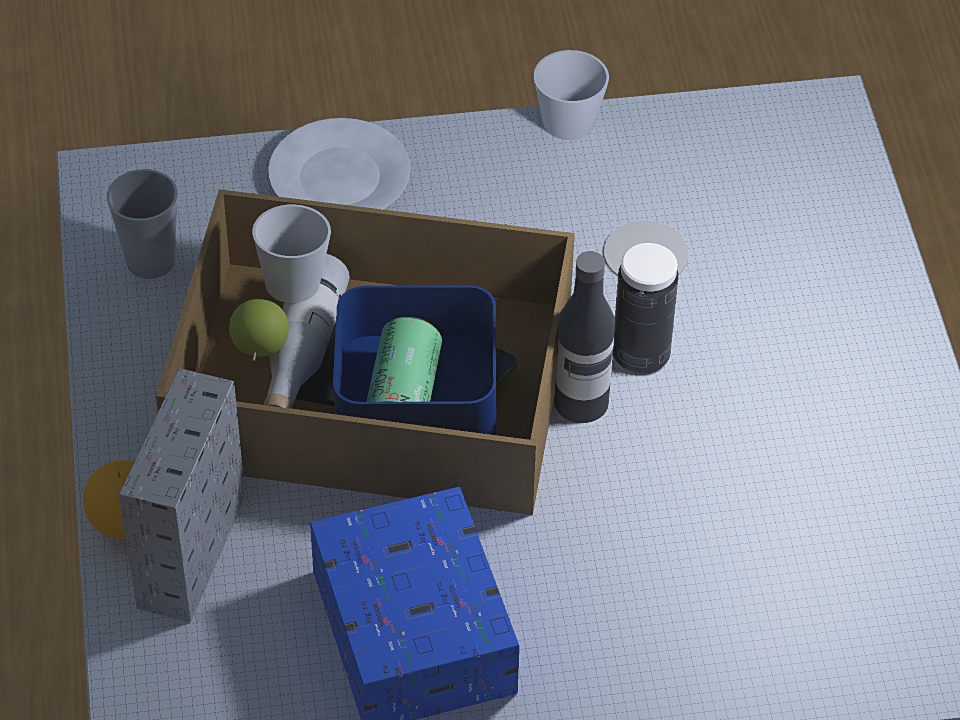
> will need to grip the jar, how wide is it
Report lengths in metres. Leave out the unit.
0.06
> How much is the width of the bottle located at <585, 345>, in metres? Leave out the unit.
0.06
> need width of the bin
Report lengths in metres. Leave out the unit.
0.18
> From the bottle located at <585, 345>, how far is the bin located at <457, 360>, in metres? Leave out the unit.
0.18
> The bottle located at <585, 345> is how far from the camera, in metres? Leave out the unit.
2.78
